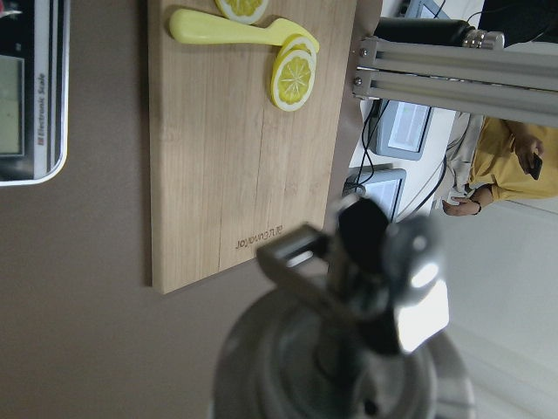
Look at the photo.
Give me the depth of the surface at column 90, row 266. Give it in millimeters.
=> About 311 mm
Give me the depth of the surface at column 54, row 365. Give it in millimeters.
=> About 315 mm
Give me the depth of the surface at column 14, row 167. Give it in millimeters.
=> About 232 mm
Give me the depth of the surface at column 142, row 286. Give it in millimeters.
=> About 355 mm
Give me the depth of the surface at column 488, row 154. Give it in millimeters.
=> About 1720 mm
